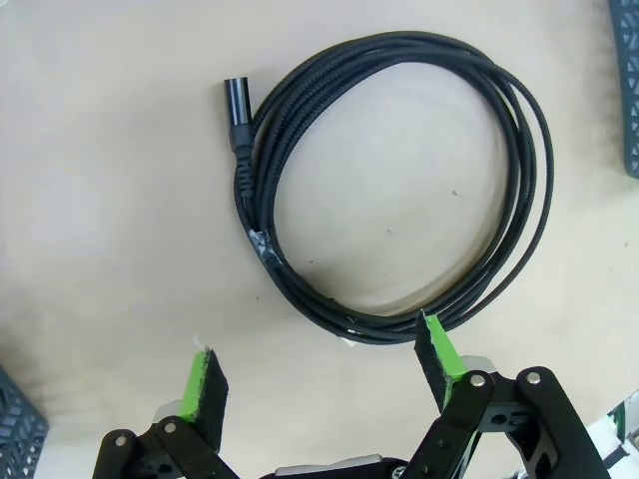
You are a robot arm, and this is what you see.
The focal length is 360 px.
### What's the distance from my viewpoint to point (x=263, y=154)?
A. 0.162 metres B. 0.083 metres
A

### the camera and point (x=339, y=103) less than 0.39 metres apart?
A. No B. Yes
B

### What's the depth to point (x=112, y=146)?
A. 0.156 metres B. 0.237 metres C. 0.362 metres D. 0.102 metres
A

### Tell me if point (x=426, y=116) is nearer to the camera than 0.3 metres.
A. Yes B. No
A

